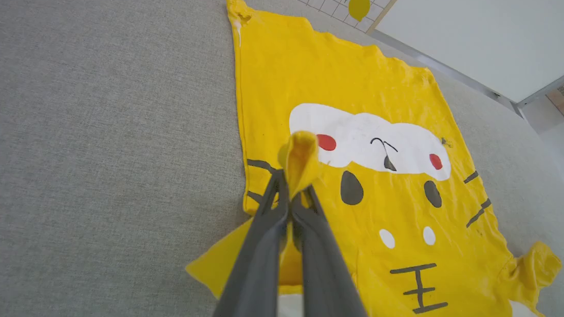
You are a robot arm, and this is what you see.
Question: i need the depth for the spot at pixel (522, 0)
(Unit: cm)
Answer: 93.0cm

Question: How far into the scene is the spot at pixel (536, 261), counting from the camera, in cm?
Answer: 28.9cm

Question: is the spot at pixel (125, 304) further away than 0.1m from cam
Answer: yes

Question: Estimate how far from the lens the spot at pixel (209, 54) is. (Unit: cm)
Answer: 24.9cm

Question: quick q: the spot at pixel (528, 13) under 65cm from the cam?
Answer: no

